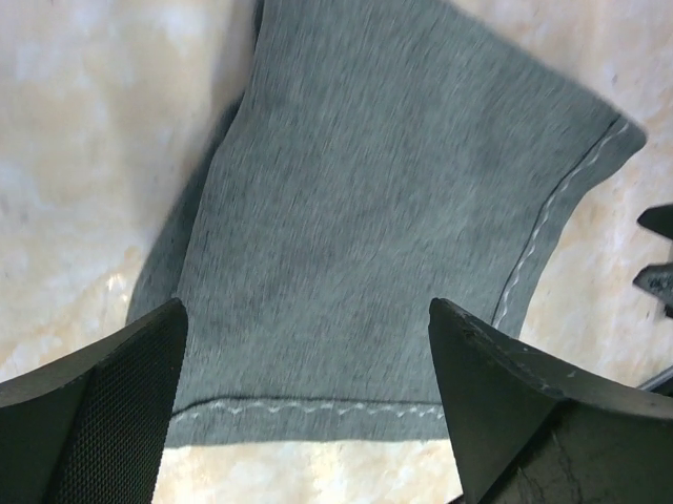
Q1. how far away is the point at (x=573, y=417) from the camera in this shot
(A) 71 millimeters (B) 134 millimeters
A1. (A) 71 millimeters

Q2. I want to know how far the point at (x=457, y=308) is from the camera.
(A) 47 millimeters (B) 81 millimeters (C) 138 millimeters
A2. (C) 138 millimeters

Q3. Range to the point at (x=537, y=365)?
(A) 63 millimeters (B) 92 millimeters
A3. (B) 92 millimeters

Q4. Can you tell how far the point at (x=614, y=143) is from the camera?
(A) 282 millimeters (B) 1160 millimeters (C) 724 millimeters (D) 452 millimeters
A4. (A) 282 millimeters

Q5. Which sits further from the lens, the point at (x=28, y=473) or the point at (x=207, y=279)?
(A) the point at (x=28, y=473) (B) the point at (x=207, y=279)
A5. (B) the point at (x=207, y=279)

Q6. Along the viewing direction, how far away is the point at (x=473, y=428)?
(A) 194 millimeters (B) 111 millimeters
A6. (B) 111 millimeters

